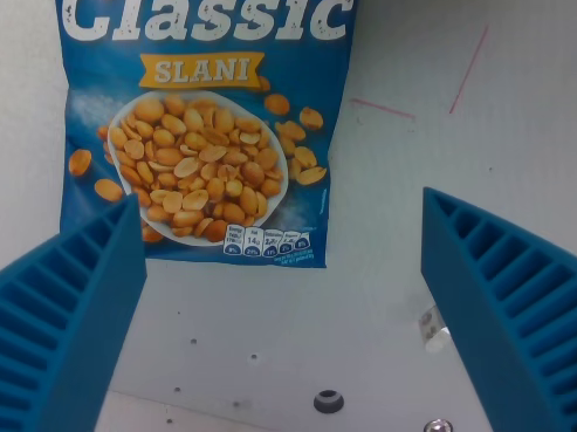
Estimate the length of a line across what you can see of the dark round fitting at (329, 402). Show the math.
Actual size ≈ 1.9 cm
Edge pixels: (314, 402), (343, 402)
Apparent size = 343 - 314 = 29 px
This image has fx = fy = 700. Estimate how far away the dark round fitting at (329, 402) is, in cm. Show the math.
Distance = focal length × actual size / apparent size = 700 × 1.9 / 29 = 45.9 cm
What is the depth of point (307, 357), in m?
0.442
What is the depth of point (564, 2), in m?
0.342
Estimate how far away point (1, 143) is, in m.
0.376
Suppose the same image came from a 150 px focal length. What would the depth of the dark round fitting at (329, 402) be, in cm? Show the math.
Distance = focal length × actual size / apparent size = 150 × 1.9 / 29 = 9.8 cm
